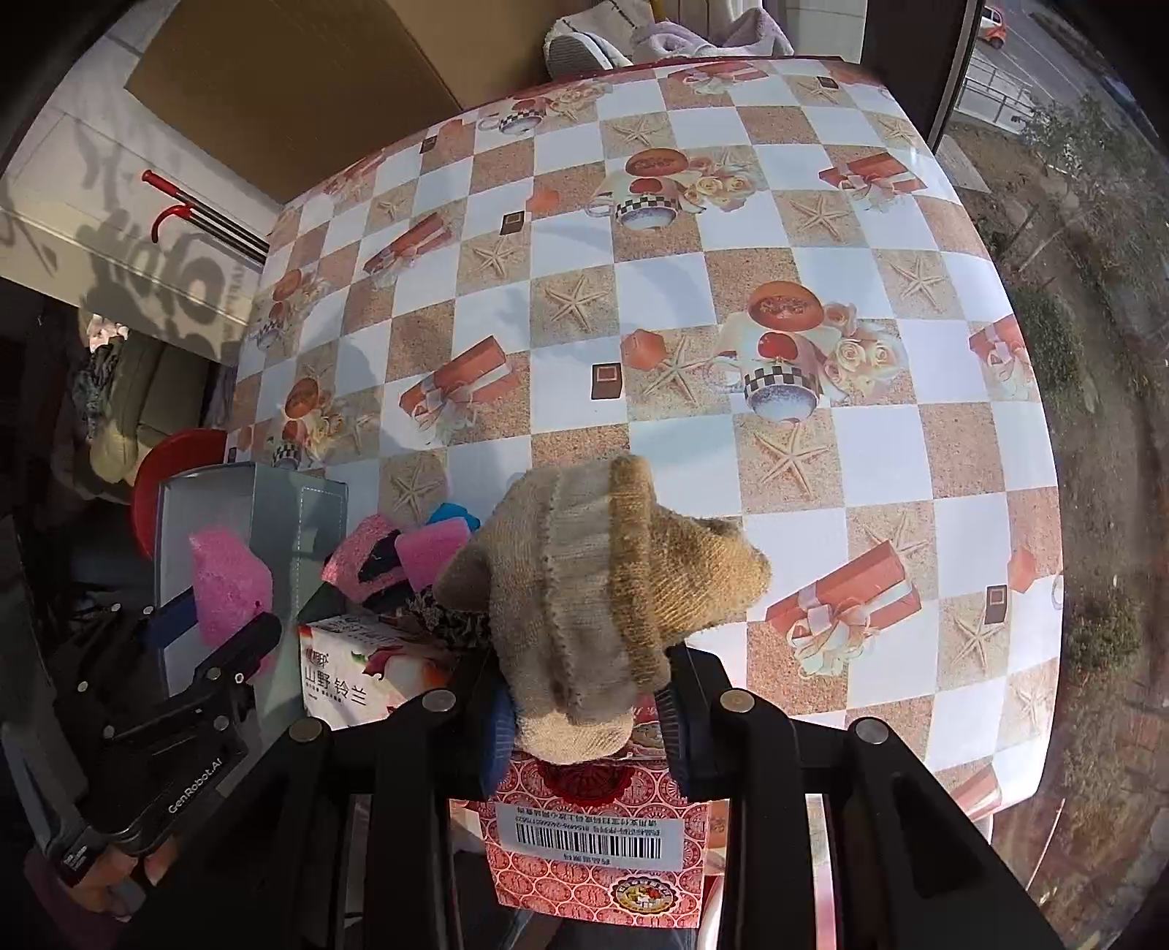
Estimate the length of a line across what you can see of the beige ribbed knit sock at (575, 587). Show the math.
True size: about 5.1 cm
Endpoints: (493, 511), (670, 675)
Size in pixels = sqrt((670 - 493)^2 + (675 - 511)^2) = 241 px
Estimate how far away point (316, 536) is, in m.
0.297
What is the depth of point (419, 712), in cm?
7.3
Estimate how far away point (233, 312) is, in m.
0.792
